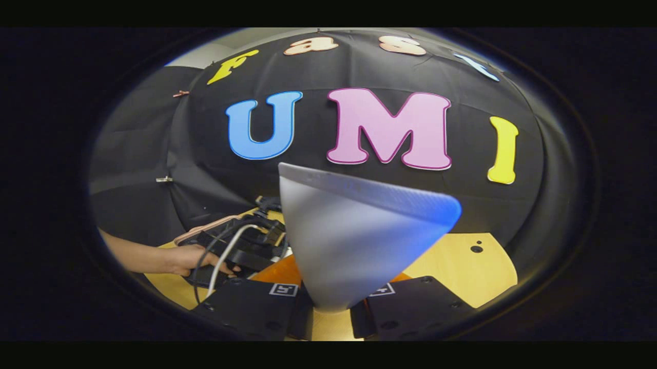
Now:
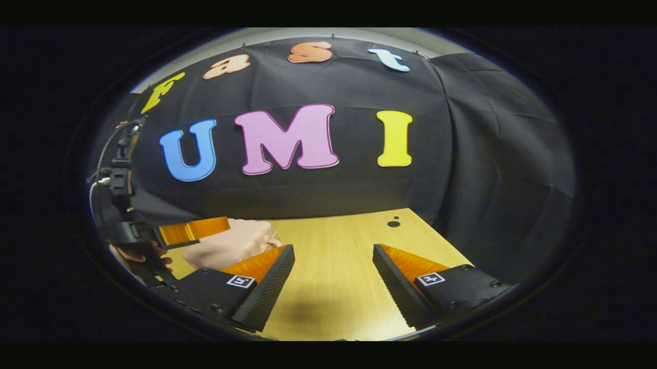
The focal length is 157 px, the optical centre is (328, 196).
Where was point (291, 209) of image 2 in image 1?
hidden
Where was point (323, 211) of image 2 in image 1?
hidden
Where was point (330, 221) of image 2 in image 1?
hidden
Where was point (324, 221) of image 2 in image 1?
hidden
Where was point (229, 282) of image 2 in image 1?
on the gripper
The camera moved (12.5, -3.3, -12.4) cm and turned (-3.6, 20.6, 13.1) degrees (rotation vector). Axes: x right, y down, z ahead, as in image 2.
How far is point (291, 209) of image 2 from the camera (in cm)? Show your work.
Same point in image 1: hidden, so can't triangulate
Estimated depth ≈ 67.7 cm
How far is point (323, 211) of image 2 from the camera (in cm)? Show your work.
Same point in image 1: hidden, so can't triangulate
Estimated depth ≈ 70.1 cm
